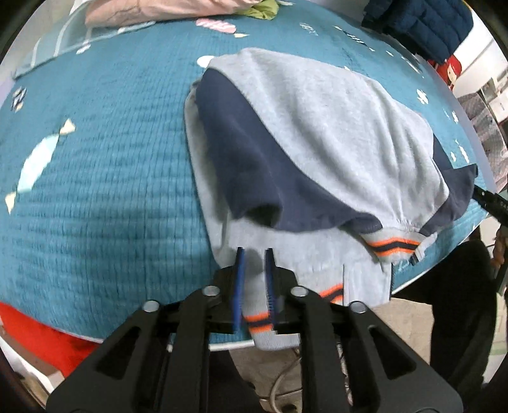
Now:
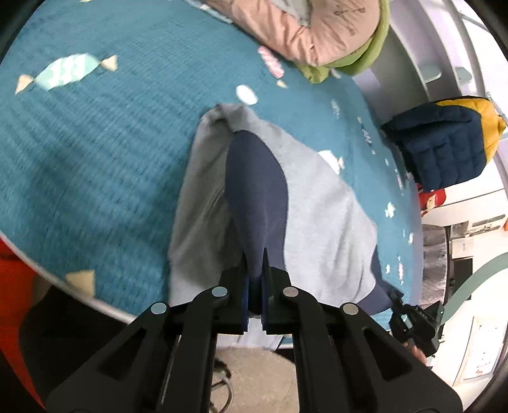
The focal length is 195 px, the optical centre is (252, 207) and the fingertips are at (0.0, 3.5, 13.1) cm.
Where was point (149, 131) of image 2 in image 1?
[132, 151]
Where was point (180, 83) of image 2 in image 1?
[139, 94]
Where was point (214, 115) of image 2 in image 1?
[194, 92]
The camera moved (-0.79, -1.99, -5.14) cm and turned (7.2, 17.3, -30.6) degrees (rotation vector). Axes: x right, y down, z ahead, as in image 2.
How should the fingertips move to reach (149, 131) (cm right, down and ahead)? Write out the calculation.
Same point in image 1: (132, 151)
Lens distortion: too large to triangulate
Estimated depth ≈ 19.7 cm
Right of the camera ≈ -12.4 cm
Down from the camera ≈ -9.1 cm
From the fingertips = (right, down, depth) − fingertips = (-12.4, -9.1, 19.7) − (0.0, 3.5, 13.1) = (-12.4, -12.6, 6.6) cm
If I closed now, would that point be between the fingertips? no
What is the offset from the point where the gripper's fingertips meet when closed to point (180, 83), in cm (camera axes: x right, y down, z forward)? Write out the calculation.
Same point in image 1: (139, 94)
Lens distortion: too large to triangulate
Estimated depth ≈ 23.1 cm
Right of the camera ≈ -10.7 cm
Down from the camera ≈ -18.4 cm
From the fingertips = (right, down, depth) − fingertips = (-10.7, -18.4, 23.1) − (0.0, 3.5, 13.1) = (-10.7, -21.9, 10.0) cm
If I closed now, would that point be between the fingertips? no
